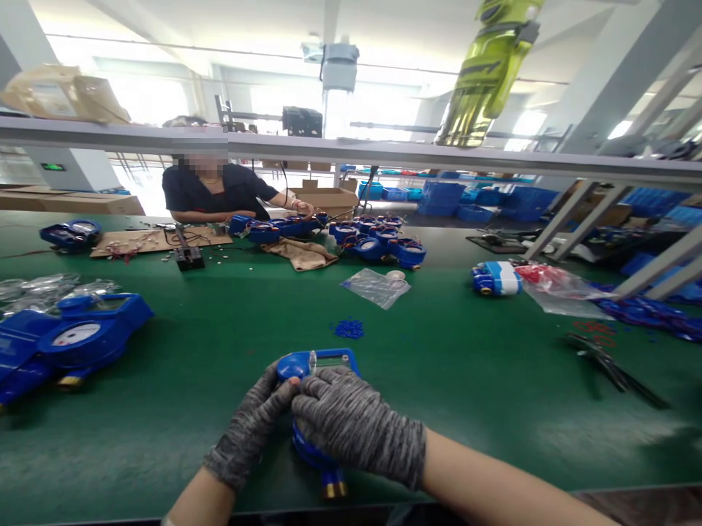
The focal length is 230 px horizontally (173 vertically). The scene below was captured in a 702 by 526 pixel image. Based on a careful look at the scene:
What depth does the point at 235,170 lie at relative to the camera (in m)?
1.095

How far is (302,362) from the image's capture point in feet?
1.010

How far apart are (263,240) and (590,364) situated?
3.381 feet

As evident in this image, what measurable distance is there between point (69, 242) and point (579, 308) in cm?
177.6

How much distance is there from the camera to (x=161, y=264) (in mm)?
735

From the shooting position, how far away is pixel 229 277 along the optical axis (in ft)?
2.288

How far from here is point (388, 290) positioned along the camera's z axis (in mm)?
660

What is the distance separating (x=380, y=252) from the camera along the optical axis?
82.7 centimetres

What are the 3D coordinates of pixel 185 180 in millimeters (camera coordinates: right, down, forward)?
(-808, -531, 1032)

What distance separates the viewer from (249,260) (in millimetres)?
805

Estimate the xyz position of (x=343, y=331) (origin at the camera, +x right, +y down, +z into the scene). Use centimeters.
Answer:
(-1.9, 20.4, 50.9)

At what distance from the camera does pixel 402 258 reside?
0.814 metres

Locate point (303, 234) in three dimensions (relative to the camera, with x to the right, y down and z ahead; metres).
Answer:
(-0.231, -0.183, 1.078)

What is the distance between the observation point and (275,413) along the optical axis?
0.825ft
